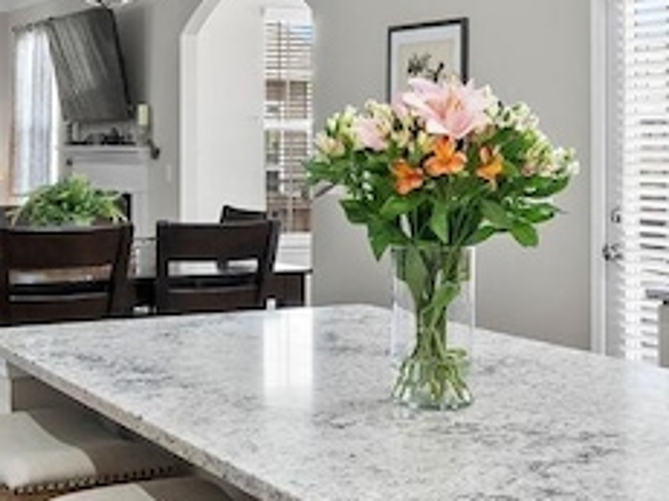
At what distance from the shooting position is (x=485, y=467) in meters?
1.69

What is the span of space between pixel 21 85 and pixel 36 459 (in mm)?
9658

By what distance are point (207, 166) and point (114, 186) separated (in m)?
1.27

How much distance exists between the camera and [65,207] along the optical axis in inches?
181

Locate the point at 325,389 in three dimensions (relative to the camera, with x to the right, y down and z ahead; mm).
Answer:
(-17, 226, 2153)

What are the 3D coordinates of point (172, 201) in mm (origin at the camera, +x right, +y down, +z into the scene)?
(-1092, -332, 8626)

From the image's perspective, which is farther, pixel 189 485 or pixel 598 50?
pixel 598 50

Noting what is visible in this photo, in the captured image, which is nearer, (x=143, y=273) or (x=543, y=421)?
(x=543, y=421)

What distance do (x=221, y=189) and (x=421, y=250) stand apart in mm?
6733

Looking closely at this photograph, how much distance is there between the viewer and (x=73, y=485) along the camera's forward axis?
7.68 feet

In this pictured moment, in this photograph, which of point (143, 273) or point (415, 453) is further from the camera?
point (143, 273)

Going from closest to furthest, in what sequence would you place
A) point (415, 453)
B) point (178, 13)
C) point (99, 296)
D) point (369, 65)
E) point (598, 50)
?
point (415, 453), point (99, 296), point (598, 50), point (369, 65), point (178, 13)

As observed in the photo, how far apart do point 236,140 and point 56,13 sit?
2.99 meters

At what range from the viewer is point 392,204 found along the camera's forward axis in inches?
74.8

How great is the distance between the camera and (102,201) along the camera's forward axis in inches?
185

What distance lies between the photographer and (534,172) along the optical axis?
193 cm

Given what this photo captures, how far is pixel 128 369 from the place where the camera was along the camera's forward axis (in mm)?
2304

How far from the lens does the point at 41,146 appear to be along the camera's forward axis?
11333 millimetres

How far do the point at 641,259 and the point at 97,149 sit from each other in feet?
18.3

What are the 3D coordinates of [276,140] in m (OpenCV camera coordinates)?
(-0.40, -0.76, 8.89)

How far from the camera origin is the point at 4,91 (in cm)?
1208

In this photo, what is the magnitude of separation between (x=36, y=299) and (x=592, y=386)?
7.29ft

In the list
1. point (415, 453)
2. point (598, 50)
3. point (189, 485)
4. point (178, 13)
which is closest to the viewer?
point (415, 453)
